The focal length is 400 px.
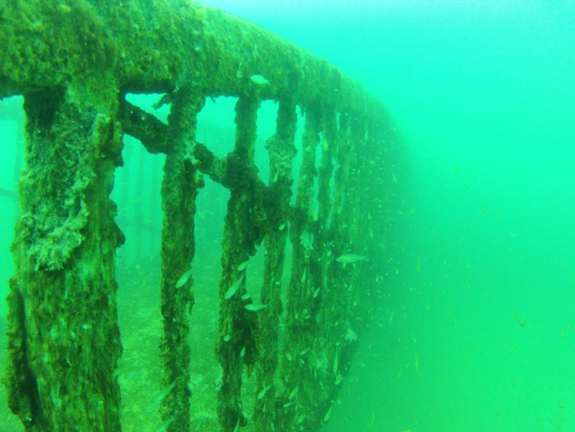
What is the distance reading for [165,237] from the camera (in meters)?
2.53

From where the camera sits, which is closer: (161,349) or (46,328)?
(46,328)

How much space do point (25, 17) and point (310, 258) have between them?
154 inches

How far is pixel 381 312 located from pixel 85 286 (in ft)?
41.6

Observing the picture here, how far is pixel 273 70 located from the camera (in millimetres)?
3658

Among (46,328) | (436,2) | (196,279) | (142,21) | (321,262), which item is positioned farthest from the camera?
(436,2)

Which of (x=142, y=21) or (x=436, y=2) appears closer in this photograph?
(x=142, y=21)

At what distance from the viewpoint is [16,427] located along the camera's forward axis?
5.70m

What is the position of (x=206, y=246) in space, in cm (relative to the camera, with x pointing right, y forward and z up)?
(-309, 1501, -116)

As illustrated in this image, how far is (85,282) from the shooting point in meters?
1.87

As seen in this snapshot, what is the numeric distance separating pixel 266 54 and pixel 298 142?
2030 inches

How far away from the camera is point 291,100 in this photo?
13.9 feet

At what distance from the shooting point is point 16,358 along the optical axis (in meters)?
1.85

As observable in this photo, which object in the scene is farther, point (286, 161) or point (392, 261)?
point (392, 261)

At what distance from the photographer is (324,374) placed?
19.6ft

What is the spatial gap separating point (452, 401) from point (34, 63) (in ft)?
53.6

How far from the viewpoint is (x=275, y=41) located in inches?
147

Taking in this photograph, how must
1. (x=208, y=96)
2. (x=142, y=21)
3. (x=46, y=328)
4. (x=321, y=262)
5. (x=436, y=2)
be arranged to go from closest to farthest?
1. (x=46, y=328)
2. (x=142, y=21)
3. (x=208, y=96)
4. (x=321, y=262)
5. (x=436, y=2)

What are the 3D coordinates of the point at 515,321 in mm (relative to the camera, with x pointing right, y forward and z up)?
(13810, 23984, -6392)

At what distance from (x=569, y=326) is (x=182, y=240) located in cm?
1860

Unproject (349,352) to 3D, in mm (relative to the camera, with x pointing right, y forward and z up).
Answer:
(1193, 7656, -2634)

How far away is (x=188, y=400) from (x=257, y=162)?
58.2 ft

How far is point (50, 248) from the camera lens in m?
1.77
